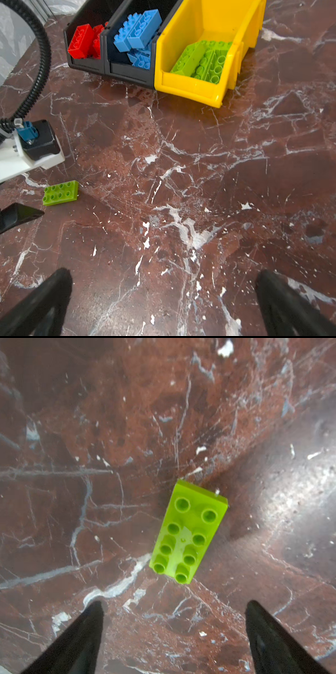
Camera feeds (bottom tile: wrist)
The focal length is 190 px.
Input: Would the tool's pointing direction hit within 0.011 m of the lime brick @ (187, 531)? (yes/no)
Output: no
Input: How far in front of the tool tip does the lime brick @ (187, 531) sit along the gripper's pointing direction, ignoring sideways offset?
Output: 1.3 in
